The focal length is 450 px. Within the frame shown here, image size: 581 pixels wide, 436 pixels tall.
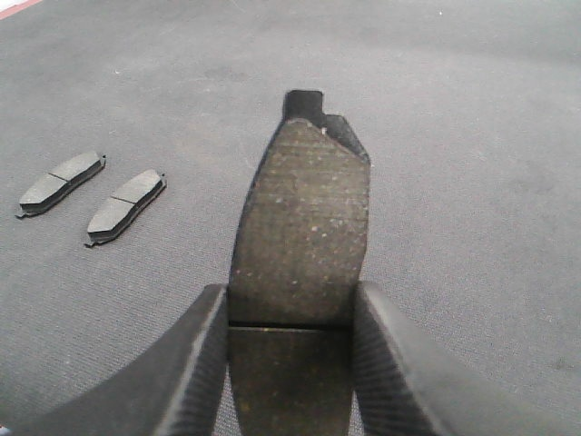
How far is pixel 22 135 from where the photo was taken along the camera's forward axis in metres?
0.580

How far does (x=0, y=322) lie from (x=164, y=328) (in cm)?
14.2

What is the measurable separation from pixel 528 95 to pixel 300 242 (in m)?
0.626

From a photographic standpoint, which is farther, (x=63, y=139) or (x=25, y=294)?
(x=63, y=139)

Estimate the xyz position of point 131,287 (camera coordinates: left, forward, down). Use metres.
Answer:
(0.141, 0.402, 0.075)

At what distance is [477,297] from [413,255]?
0.064 meters

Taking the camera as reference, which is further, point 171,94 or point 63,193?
point 171,94

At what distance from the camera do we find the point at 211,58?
2.408 ft

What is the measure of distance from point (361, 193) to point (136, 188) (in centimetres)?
40.5

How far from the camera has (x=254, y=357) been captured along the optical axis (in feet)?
0.397

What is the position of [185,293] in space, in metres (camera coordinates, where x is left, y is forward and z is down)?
(0.091, 0.394, 0.080)

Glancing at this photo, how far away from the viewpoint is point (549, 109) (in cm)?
59.8

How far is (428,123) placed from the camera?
58.0cm

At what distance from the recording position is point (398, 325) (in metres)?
0.096

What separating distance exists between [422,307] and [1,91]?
66.0 cm

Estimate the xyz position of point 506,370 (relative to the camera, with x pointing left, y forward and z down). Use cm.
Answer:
(-16.2, 33.8, 12.5)

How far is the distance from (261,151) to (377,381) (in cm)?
46.1

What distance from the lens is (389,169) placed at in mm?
513

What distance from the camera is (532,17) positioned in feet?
2.738

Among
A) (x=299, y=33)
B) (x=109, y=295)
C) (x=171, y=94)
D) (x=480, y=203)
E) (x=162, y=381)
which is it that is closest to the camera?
(x=162, y=381)

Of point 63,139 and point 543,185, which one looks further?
point 63,139

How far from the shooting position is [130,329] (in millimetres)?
371

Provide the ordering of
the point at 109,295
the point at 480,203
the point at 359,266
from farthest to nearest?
the point at 480,203 → the point at 109,295 → the point at 359,266
